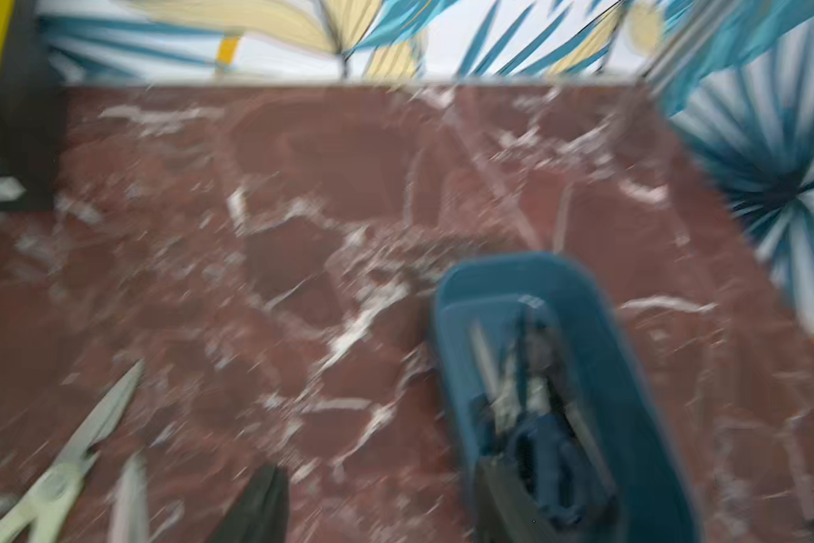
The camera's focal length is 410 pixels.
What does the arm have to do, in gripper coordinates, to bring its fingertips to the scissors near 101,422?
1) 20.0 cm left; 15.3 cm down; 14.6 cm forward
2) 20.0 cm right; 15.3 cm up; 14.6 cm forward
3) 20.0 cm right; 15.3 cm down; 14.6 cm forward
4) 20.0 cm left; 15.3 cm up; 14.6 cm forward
1
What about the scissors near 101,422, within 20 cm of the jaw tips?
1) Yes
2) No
2
